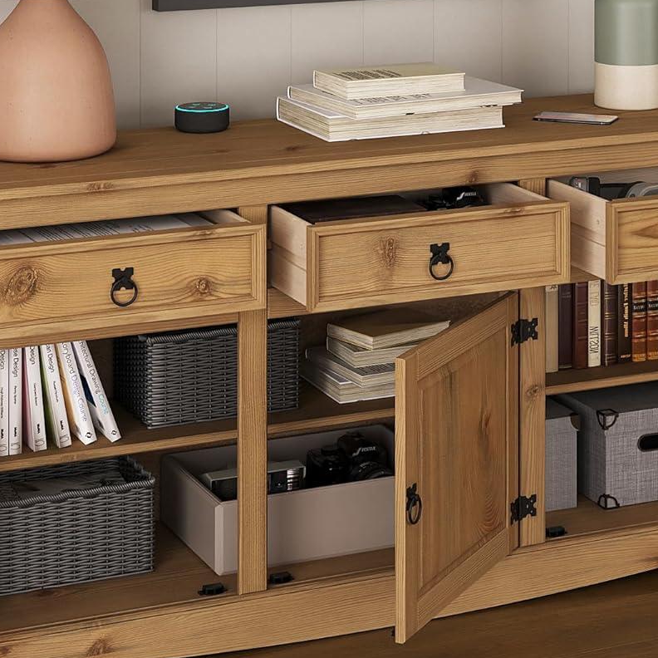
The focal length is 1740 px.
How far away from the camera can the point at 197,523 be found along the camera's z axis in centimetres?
306

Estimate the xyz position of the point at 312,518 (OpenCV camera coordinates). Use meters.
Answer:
(-0.03, 0.33, 3.06)

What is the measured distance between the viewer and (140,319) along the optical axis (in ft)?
8.73

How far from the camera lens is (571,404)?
3.35 meters

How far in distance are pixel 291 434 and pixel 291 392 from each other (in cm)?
7

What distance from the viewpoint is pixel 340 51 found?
3.28 metres

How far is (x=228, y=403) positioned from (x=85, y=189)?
503mm

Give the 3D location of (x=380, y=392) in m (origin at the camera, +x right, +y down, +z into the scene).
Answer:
(0.09, 0.11, 3.08)

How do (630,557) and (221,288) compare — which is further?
(630,557)

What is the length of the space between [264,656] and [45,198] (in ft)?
2.84

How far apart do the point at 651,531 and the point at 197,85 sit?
3.86 feet

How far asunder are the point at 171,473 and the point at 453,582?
0.59 meters

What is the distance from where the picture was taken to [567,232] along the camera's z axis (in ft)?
9.44

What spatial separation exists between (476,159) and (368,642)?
0.85 m

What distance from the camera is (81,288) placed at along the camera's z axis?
2614mm

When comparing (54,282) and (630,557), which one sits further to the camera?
(630,557)

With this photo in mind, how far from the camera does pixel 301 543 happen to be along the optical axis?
10.0 feet

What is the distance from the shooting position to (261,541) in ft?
9.59

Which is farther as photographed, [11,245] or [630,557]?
[630,557]

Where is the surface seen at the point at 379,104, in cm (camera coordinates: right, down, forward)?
(8, -38, 291)

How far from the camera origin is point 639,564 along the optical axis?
3.21m
